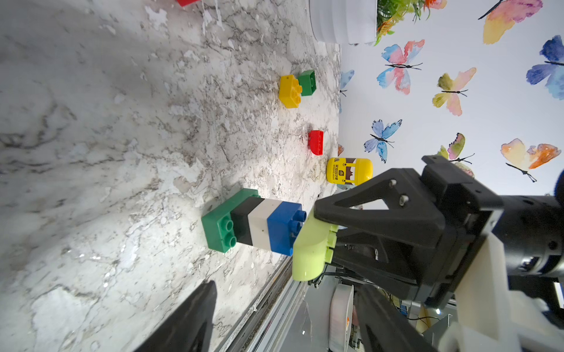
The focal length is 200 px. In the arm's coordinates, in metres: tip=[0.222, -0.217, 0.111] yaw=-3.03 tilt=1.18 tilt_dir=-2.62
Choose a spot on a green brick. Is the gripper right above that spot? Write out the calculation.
Green brick: pixel (216, 220)
Going straight down, the gripper lands at: (152, 252)
Error right in the picture ≈ 0.042 m
Error up in the picture ≈ 0.012 m
Picture right, in the arm's axes = (cos(yaw), sin(yaw)) = (cos(-3.03), sin(-3.03)) = (-0.994, -0.111)
Picture up, in the arm's axes = (-sin(yaw), cos(yaw)) = (0.111, -0.994)
Move = error right × picture right + error up × picture up = 0.042 × (-0.994, -0.111) + 0.012 × (0.111, -0.994) = (-0.040, -0.017) m
New position = tip + move = (0.222, -0.217) + (-0.040, -0.017) = (0.182, -0.234) m
Distance to move = √((-0.040)² + (-0.017)²) = 0.043 m
Lined up (within 0.02 m)? 0.043 ≥ 0.02, so no
